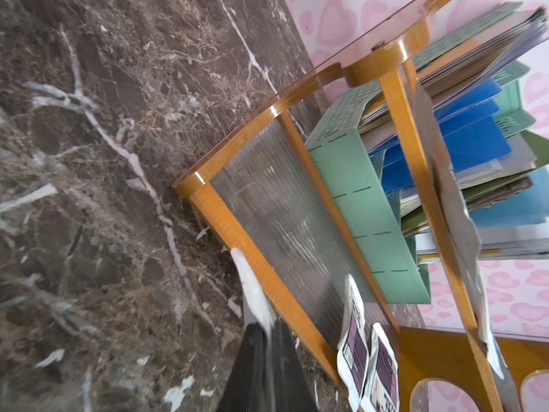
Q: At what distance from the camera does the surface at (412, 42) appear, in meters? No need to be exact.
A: Roughly 0.10 m from the viewpoint.
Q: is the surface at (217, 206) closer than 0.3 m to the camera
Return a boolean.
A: true
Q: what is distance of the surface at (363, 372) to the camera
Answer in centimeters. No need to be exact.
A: I'd say 29 cm.
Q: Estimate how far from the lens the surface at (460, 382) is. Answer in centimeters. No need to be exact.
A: I'd estimate 37 cm.
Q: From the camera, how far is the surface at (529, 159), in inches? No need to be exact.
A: The camera is 11 in from the surface at (529, 159).
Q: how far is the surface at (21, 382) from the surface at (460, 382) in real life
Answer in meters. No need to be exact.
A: Around 0.52 m, point to point.
